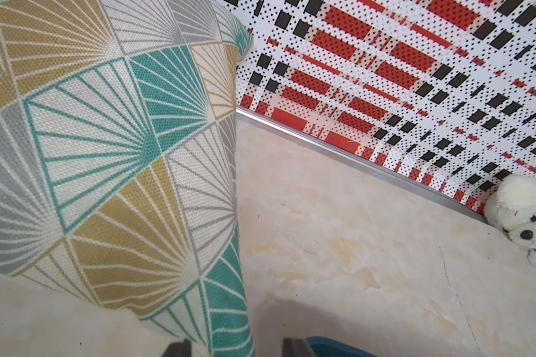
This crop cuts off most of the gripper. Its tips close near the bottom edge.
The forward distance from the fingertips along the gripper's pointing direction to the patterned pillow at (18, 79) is 0.116 metres.
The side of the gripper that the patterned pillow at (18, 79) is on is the left.
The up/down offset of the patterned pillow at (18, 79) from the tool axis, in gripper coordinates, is 0.060 metres up.
